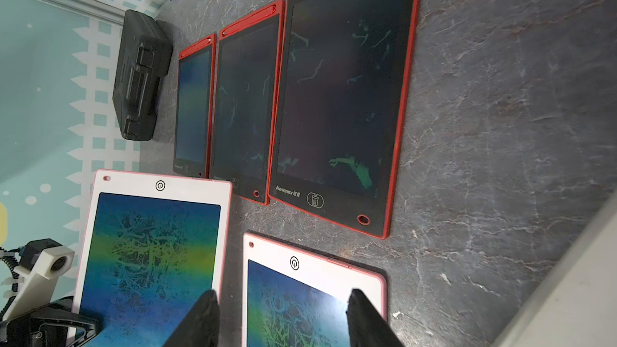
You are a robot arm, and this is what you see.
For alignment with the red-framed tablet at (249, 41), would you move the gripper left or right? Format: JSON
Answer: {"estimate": "left"}
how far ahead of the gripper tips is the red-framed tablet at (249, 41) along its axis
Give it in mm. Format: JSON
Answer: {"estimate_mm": 310}
